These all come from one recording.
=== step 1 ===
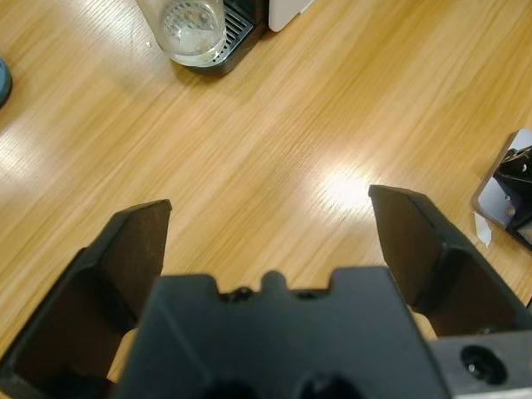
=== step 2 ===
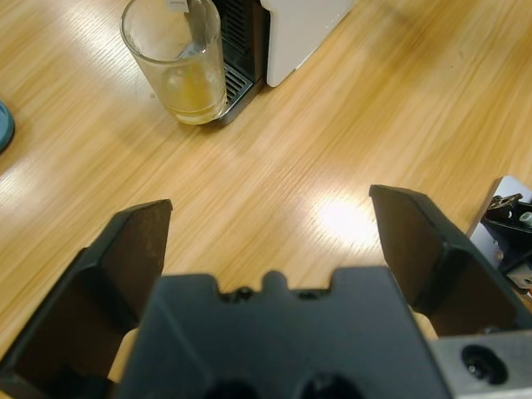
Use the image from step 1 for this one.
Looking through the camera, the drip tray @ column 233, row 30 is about 27 cm away.
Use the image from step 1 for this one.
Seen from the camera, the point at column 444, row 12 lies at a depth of 31 cm.
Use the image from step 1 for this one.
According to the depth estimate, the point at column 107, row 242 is 8 cm from the camera.
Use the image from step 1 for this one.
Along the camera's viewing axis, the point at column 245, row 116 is 28 cm out.
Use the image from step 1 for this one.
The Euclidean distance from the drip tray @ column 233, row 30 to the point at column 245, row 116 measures 8 cm.
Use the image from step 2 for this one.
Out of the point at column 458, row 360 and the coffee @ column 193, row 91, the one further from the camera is the coffee @ column 193, row 91.
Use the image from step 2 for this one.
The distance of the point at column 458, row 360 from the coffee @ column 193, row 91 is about 24 cm.
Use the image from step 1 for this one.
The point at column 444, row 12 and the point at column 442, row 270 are 37 cm apart.
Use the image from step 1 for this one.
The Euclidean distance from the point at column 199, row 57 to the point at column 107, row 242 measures 23 cm.
